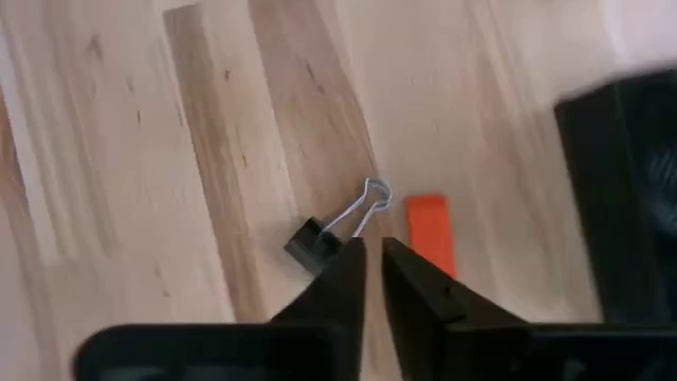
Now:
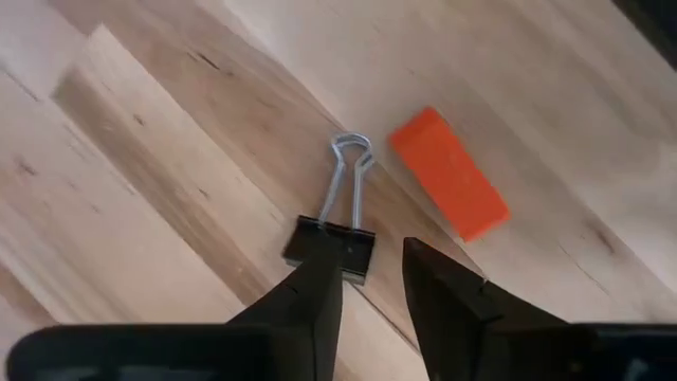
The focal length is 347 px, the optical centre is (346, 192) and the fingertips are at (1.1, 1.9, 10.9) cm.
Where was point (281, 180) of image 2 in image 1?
[312, 183]
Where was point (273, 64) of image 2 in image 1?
[355, 101]
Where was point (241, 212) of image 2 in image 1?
[266, 190]
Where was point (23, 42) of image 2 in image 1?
out of view
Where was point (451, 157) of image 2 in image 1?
[441, 237]
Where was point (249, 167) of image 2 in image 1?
[293, 161]
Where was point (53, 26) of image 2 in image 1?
out of view
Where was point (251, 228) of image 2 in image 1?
[266, 207]
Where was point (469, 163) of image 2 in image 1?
[449, 246]
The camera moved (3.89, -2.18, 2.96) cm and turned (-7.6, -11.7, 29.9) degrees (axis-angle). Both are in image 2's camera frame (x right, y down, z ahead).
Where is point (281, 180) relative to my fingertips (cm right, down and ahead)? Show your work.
In image 1: (312, 183)
Lens distortion: small
Without the rotation = (312, 183) rotated by (7.6, 11.7, -29.9) degrees = (368, 139)
Parallax in x = 368 - 281 = 87 px
Pixels from centre = 368 - 346 = 22 px
Depth = (focal length * move right - pixels from centre * move ahead) / parallax = (347 * 3.89 - 22 * 2.96) / 87 = (1349.83 - 65.12) / 87 = 1284.71 / 87 = 14.8 cm
Right of the camera = (x - centre x) * depth / focal length = (281 - 346) * 14.8 / 347 = -2.8 cm
Down from the camera = (y - centre y) * depth / focal length = (180 - 192) * 14.8 / 347 = -0.5 cm
Offset = (right, down, depth) - fingertips = (-2.8, -0.5, 14.8) - (1.1, 1.9, 10.9) = (-3.9, -2.4, 3.9) cm
Between the fingers? no
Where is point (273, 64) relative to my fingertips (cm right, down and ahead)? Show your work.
In image 1: (355, 101)
Lens distortion: small
Without the rotation = (355, 101) rotated by (7.6, 11.7, -29.9) degrees = (364, 40)
Parallax in x = 364 - 273 = 91 px
Pixels from centre = 364 - 346 = 18 px
Depth = (focal length * move right - pixels from centre * move ahead) / parallax = (347 * 3.89 - 18 * 2.96) / 91 = (1349.83 - 53.28) / 91 = 1296.55 / 91 = 14.2 cm
Right of the camera = (x - centre x) * depth / focal length = (273 - 346) * 14.2 / 347 = -3.0 cm
Down from the camera = (y - centre y) * depth / focal length = (64 - 192) * 14.2 / 347 = -5.2 cm
Offset = (right, down, depth) - fingertips = (-3.0, -5.2, 14.2) - (1.1, 1.9, 10.9) = (-4.1, -7.1, 3.3) cm
Between the fingers? no
